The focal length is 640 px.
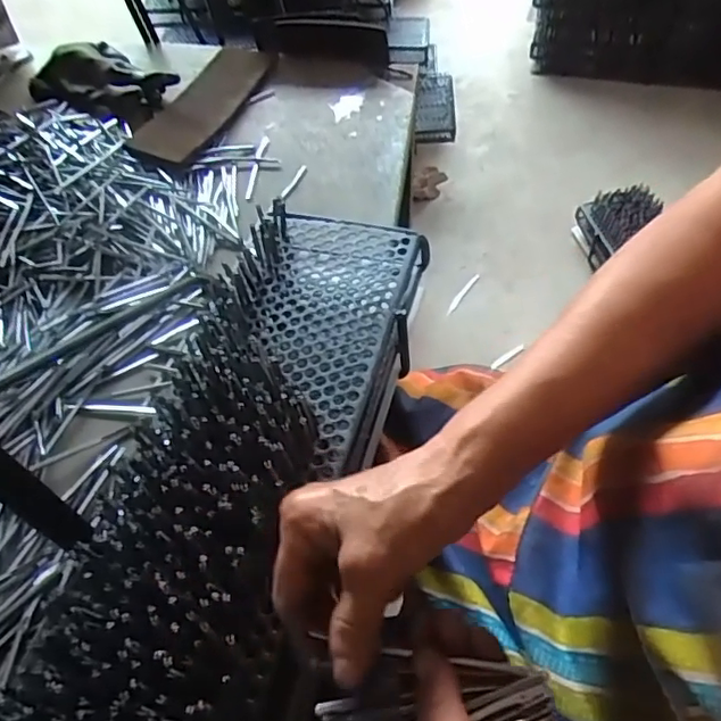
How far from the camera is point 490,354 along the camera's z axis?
119.3 cm

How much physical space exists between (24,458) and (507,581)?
39.7cm

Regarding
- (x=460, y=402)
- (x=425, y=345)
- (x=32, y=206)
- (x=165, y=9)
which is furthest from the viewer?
(x=165, y=9)

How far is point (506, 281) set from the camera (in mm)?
1298

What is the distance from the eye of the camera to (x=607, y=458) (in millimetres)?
353

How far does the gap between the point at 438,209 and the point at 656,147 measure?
51.9cm

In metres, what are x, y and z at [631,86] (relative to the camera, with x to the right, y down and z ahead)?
(0.694, -0.699, 1.639)

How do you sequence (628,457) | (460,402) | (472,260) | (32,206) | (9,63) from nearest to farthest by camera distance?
(628,457)
(460,402)
(32,206)
(9,63)
(472,260)

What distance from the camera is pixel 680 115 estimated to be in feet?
5.018

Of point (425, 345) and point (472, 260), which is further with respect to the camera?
point (472, 260)

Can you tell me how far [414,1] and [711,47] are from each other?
90.4cm

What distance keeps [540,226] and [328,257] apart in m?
0.946

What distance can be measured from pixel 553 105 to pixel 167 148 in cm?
119.6

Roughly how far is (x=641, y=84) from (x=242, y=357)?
1599 millimetres

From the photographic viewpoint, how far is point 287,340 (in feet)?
1.570

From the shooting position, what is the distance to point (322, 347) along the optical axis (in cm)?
47.4

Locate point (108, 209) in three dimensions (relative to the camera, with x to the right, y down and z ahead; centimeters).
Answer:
(-26.5, -15.8, 67.4)

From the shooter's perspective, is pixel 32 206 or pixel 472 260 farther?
pixel 472 260

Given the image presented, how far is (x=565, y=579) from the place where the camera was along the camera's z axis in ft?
1.271

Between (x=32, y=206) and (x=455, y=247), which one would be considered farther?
(x=455, y=247)

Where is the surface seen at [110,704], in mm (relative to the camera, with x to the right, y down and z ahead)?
(-121, 167, 311)

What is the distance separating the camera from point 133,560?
352 millimetres

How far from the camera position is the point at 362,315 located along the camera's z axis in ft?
1.591
